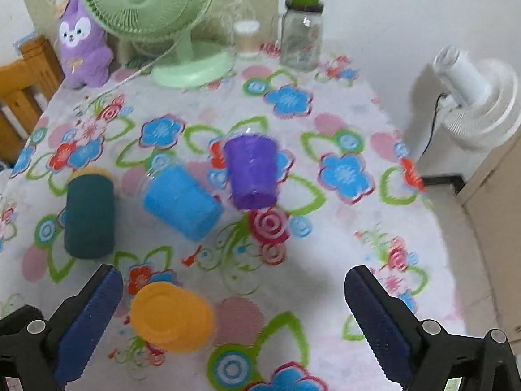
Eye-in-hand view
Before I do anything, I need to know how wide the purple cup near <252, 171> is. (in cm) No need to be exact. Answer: 6 centimeters
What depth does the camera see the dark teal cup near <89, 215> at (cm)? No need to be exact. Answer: 29 centimeters
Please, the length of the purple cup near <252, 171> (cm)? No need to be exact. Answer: 9 centimeters
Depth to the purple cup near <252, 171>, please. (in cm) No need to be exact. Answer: 31 centimeters
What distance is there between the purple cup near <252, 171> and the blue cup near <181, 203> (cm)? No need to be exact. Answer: 9 centimeters
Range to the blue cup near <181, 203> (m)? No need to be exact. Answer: 0.29 meters
